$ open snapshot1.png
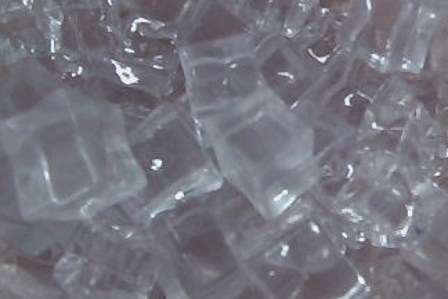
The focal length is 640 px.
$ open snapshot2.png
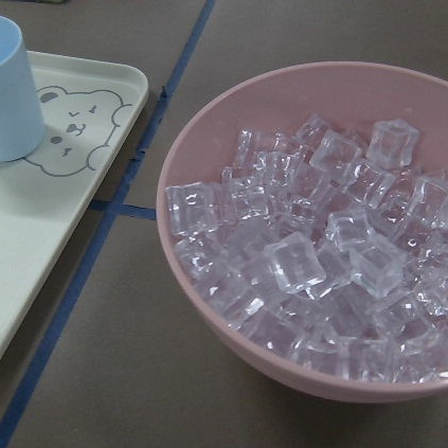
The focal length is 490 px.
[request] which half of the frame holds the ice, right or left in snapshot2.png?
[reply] Right.
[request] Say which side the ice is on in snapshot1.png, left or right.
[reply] Left.
